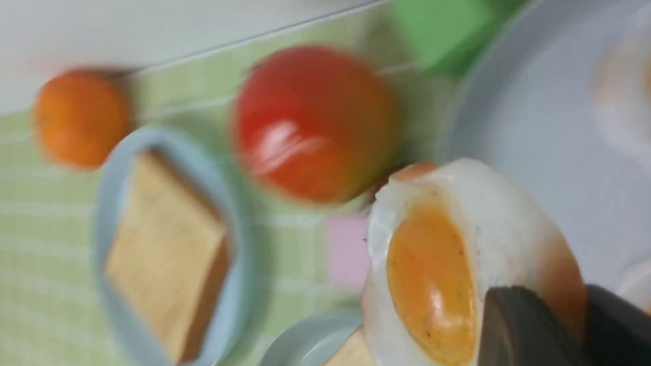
**Looking at this photo, what's the depth of the spot at pixel (506,58)? Tell me briefly.**
Its depth is about 24.9 cm.

**I need to know if the spot at pixel (622,110) is closer than 40 cm to the camera.**
Yes.

**Is it the spot at pixel (138,342) or the spot at pixel (75,291) that's farther from the camera? Tell me briefly.**
The spot at pixel (75,291) sits farther back.

**what depth is the spot at pixel (219,96) at
Tell me briefly.**
The depth is 41.2 cm.

**Looking at this photo, would you say the spot at pixel (630,139) is nearer to the camera than the spot at pixel (405,187)?**
No.

**What's the 3D distance the spot at pixel (219,96) to the spot at pixel (506,58)? Tell me briefly.**
Roughly 21.7 cm in a straight line.

